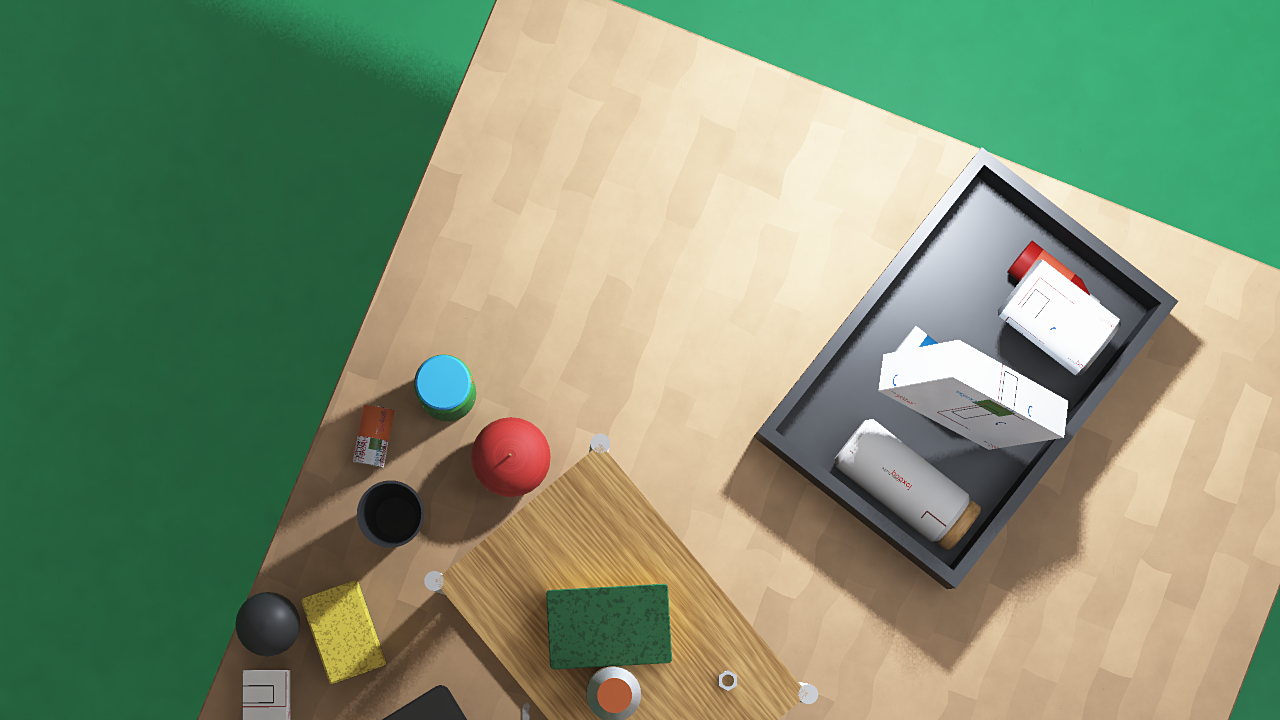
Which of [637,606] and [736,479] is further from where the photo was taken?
[736,479]

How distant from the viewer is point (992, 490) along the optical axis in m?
3.271

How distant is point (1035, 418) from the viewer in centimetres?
312.6

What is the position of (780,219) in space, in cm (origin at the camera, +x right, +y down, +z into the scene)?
(15.0, -15.0, 329.3)

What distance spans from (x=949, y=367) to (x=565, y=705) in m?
0.554

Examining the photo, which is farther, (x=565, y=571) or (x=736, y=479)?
(x=736, y=479)

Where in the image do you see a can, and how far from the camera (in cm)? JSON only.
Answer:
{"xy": [1059, 318], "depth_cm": 318.1}

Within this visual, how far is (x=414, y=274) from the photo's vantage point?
3278mm

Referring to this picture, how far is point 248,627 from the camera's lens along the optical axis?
317.9cm

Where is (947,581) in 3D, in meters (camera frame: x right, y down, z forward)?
(0.317, 0.228, 3.189)

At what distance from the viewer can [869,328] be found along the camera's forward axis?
3283 millimetres

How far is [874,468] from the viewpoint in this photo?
320.8 cm

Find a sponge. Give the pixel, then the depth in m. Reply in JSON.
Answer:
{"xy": [609, 626], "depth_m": 2.747}

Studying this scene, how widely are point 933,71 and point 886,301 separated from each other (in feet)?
3.214

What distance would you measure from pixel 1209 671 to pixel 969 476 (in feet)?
1.068

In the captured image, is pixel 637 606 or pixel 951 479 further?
pixel 951 479

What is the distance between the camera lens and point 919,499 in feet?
10.516

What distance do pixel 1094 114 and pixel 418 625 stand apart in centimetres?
141.6

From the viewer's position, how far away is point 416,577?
10.663 ft
